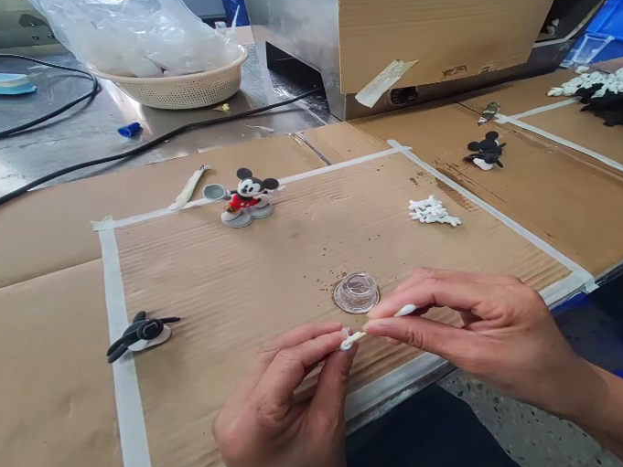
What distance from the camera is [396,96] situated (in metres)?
0.426

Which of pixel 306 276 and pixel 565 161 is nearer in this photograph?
pixel 306 276

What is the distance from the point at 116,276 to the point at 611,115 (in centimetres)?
76.1

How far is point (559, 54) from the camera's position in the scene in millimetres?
492

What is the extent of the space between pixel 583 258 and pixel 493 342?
0.228 meters

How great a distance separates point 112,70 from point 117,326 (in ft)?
1.562

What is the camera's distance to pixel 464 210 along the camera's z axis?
0.313 metres

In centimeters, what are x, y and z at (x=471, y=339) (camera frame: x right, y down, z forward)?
(8.2, 7.0, 15.1)

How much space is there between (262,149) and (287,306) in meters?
0.290

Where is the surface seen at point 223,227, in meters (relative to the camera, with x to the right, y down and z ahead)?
(-0.094, -0.011, 0.324)

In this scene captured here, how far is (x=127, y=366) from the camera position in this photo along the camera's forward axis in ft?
0.837

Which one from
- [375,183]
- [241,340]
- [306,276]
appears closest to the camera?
[241,340]

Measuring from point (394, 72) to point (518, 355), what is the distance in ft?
1.417

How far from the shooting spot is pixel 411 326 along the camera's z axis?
0.527ft

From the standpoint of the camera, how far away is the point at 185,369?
248 millimetres

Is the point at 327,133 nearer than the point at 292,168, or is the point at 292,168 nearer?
the point at 292,168

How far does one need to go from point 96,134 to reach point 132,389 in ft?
1.537

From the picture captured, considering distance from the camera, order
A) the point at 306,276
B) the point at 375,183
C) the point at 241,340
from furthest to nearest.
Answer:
the point at 375,183, the point at 306,276, the point at 241,340

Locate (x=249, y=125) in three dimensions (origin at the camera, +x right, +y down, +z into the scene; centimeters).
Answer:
(-10.4, -24.2, 46.1)

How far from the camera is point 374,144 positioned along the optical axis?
402 millimetres

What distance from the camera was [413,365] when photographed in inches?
9.18

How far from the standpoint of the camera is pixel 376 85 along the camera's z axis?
0.365m
